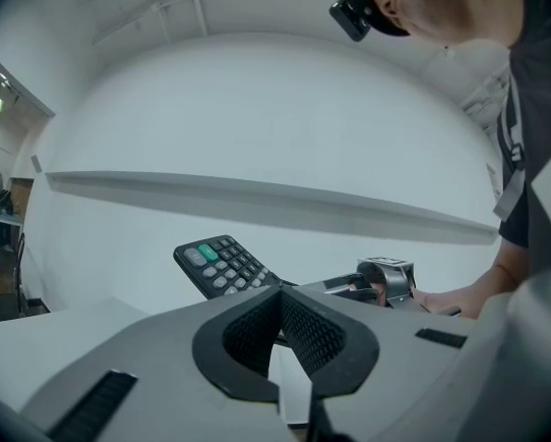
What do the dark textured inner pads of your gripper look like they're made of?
They look like they're made of black rubber or a similar flexible plastic.
The spot at pixel 313,222 is how far from the calculator at pixel 222,264 in centimetres? Answer in a sentence.
In the real scene, the calculator at pixel 222,264 and the spot at pixel 313,222 are separated by 57.5 cm, point to point.
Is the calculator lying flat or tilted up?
It is tilted up, with its keys facing you.
What's the camera's distance to the spot at pixel 313,222 in centimetres? Answer in a sentence.
The estimated depth of the spot at pixel 313,222 from the camera is 67.4 cm.
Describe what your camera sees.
A dark calculator with grey keys and one green key is in front of my gripper, with a person in dark clothing at the right and a large white wall behind.
Does the spot at pixel 274,196 sit beyond the 89 cm mark from the camera?
no
What's the distance from my viewpoint to the spot at pixel 237,176 in centimetres? Answer in a sentence.
The estimated depth of the spot at pixel 237,176 from the camera is 55.0 cm.
